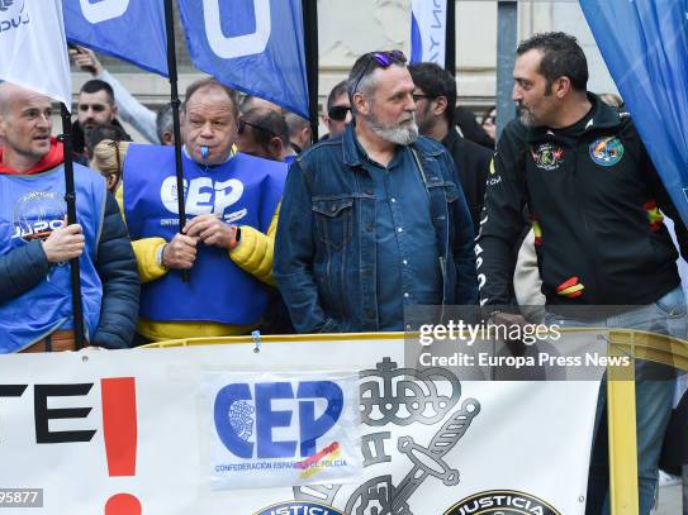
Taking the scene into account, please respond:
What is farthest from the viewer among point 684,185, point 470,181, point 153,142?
point 153,142

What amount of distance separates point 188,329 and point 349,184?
1009mm

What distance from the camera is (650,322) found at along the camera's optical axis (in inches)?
367

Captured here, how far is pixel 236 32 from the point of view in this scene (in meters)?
10.4

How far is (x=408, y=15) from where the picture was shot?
22.8 metres

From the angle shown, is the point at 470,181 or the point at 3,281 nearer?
the point at 3,281

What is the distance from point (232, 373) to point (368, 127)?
146cm

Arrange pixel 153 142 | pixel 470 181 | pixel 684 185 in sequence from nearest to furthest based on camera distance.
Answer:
pixel 684 185 → pixel 470 181 → pixel 153 142

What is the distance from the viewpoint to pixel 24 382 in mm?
8965

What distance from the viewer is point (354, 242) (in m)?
9.50

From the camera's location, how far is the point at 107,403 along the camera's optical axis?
8.95 m

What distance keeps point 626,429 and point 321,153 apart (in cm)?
180

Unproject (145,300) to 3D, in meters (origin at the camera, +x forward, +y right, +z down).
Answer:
(10.10, -0.86, 0.19)

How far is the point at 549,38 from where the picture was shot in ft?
32.1

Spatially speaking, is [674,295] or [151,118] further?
[151,118]

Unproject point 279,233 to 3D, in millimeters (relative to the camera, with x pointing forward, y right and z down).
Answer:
(9627, -266, -99)

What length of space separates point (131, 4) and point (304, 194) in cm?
117

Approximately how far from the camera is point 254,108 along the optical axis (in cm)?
1215

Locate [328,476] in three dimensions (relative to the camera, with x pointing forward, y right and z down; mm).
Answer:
(8881, -58, 832)

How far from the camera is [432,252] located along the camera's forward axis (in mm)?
9600

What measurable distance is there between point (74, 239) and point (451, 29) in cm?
487

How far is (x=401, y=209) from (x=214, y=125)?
1136mm

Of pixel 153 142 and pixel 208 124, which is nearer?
pixel 208 124
